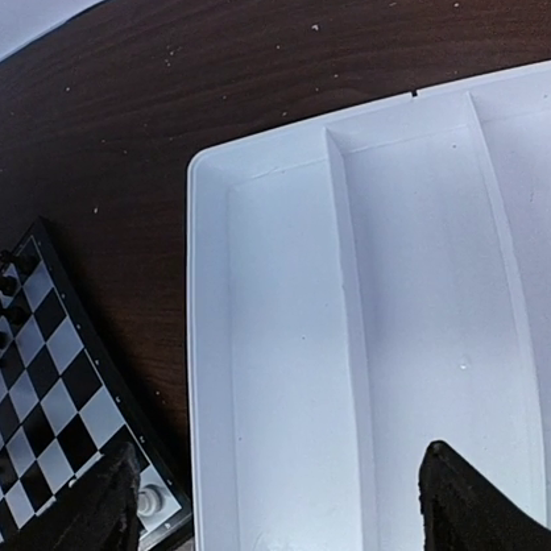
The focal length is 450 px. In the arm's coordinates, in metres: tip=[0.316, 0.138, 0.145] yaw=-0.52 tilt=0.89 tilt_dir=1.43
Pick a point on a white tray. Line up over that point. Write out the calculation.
White tray: at (448, 264)
Where the gripper would land: (390, 432)
Offset right in the picture ≈ 0.038 m
Offset up in the picture ≈ 0.082 m
Picture right, in the arm's axes = (cos(yaw), sin(yaw)) = (cos(-0.52), sin(-0.52)) = (0.868, -0.497)
Picture up, in the arm's axes = (-sin(yaw), cos(yaw)) = (0.497, 0.868)
Move = offset right × picture right + offset up × picture up = 0.038 × (0.868, -0.497) + 0.082 × (0.497, 0.868) = (0.074, 0.052) m
Goal = tip + move = (0.316, 0.138) + (0.074, 0.052) = (0.390, 0.190) m
Distance to move = √(0.074² + 0.052²) = 0.090 m
Already lined up (within 0.02 m)? 0.090 ≥ 0.02, so no
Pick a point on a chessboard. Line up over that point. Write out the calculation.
Chessboard: at (57, 400)
Where the gripper would land: (390, 432)
Offset right in the picture ≈ -0.226 m
Offset up in the picture ≈ 0.013 m
Picture right, in the arm's axes = (cos(yaw), sin(yaw)) = (cos(-0.52), sin(-0.52)) = (0.868, -0.497)
Picture up, in the arm's axes = (-sin(yaw), cos(yaw)) = (0.497, 0.868)
Move = offset right × picture right + offset up × picture up = -0.226 × (0.868, -0.497) + 0.013 × (0.497, 0.868) = (-0.190, 0.124) m
Goal = tip + move = (0.316, 0.138) + (-0.190, 0.124) = (0.126, 0.262) m
Distance to move = √((-0.190)² + 0.124²) = 0.227 m
Already lined up (within 0.02 m)? 0.227 ≥ 0.02, so no
